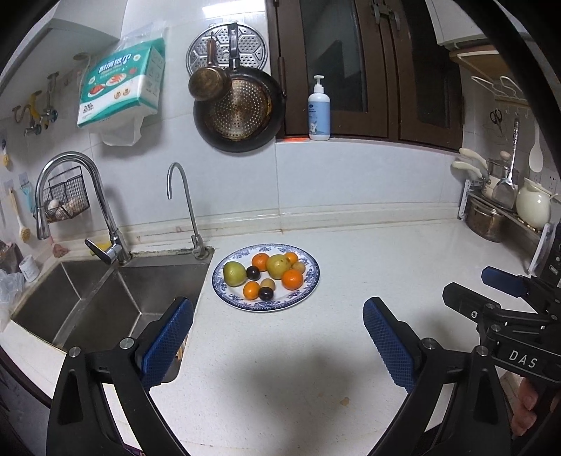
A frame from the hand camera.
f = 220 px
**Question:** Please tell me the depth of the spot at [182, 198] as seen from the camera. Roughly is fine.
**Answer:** About 57 centimeters from the camera.

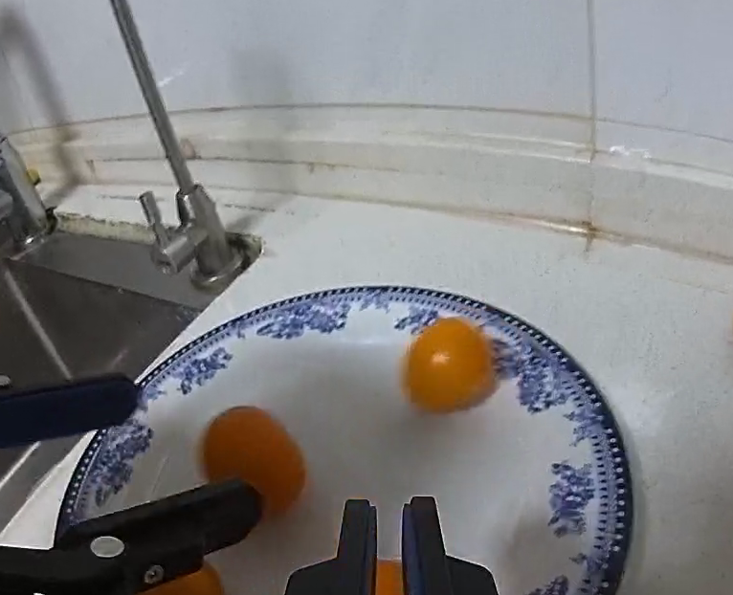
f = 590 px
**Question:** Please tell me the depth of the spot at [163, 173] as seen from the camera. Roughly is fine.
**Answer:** About 48 centimeters from the camera.

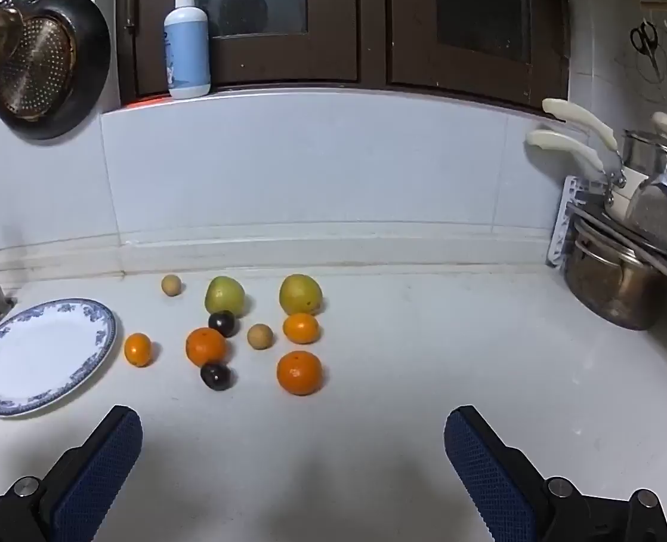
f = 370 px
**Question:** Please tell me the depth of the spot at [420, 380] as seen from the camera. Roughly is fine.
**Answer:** About 34 centimeters from the camera.

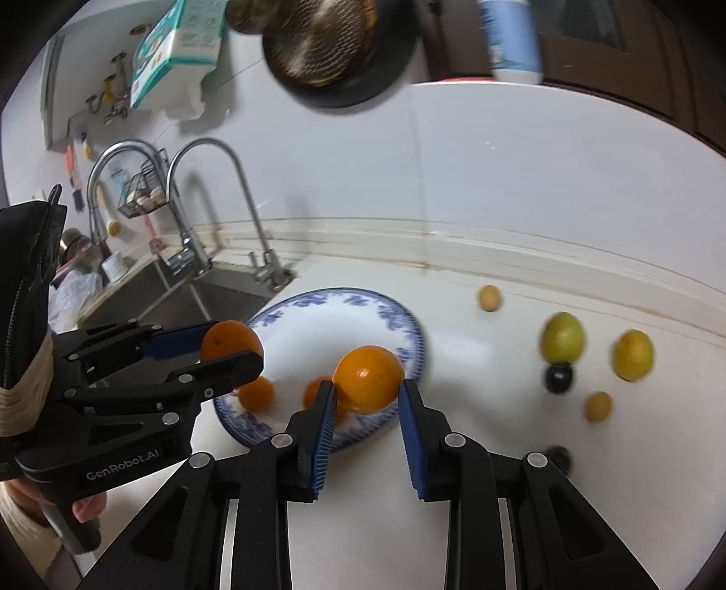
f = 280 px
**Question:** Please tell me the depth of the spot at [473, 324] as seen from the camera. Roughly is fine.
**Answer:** About 28 centimeters from the camera.

